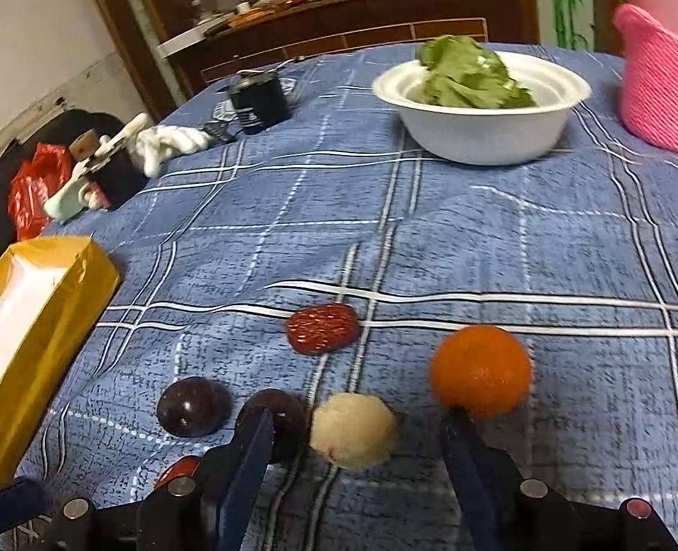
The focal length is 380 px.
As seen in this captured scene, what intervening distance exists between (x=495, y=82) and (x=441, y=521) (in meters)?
0.249

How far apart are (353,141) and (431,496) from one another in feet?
0.852

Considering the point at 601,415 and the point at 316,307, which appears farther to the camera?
the point at 316,307

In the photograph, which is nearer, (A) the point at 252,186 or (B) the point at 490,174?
(B) the point at 490,174

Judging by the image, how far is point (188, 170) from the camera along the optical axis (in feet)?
1.095

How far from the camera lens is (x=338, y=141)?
0.297 metres

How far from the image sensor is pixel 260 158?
31.0 cm

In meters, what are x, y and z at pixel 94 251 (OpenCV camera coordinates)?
(-0.173, -0.021, 0.226)

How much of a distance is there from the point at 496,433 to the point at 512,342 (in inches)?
1.31

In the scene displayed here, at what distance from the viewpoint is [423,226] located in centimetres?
18.0

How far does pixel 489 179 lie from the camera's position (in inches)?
8.62

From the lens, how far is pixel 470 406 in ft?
0.361

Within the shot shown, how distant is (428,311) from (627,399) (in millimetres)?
95

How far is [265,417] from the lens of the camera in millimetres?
108

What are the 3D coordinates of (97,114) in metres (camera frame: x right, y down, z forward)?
(-0.967, -0.674, 1.185)

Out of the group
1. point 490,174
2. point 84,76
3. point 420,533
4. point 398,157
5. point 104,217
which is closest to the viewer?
point 420,533

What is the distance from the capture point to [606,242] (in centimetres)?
16.3

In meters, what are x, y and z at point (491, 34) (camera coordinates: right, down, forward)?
(0.406, -0.682, 0.826)

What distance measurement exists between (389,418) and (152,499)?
0.080 meters

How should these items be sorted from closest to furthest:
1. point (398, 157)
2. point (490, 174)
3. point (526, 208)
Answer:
point (526, 208) < point (490, 174) < point (398, 157)

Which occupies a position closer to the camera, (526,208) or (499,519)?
(499,519)

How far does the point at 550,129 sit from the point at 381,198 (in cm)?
11.6

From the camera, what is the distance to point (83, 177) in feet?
1.186
